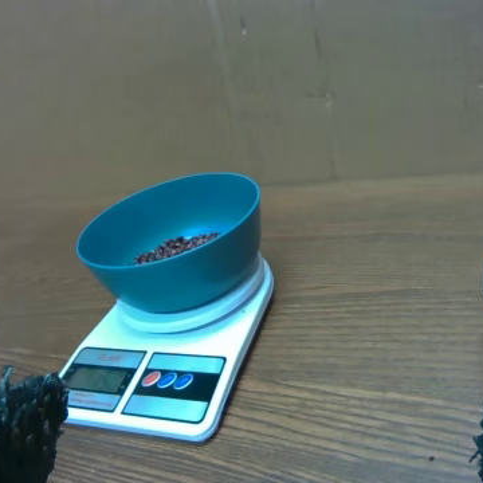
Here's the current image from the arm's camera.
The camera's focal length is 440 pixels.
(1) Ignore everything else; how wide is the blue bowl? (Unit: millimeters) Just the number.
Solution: 138
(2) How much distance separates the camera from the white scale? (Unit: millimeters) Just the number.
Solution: 344
